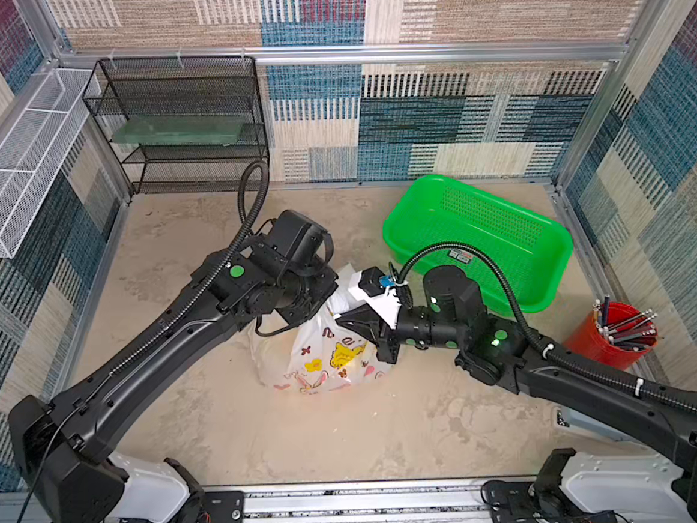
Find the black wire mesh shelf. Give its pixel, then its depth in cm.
(180, 123), 109.1 cm
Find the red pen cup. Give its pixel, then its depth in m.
(619, 333), 0.838 m
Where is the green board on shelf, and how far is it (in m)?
(158, 129), 1.001 m
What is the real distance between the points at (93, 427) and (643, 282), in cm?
104.6
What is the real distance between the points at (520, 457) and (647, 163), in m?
0.643
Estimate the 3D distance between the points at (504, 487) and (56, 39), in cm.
118.5
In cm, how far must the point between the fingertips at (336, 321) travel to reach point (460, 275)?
22.3
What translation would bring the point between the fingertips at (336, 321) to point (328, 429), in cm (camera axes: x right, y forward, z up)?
-1.3, 11.4, -22.2
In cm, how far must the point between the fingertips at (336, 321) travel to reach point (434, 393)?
29.6
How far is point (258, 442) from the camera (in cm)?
82.7
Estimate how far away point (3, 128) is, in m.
0.787
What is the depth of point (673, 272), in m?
0.883
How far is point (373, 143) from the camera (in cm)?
118.2
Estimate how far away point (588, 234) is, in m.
1.165
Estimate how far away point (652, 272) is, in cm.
93.9
